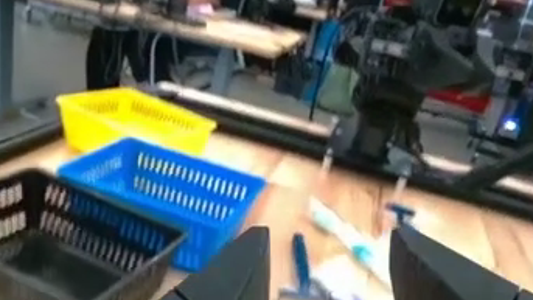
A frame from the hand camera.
To move the black bin located at 53,254 away from the middle of the image, do I slide it right or left?
left
To push the black bin located at 53,254 off the farther of the photo's left and right edges, which side of it do I poke, left or right?
left
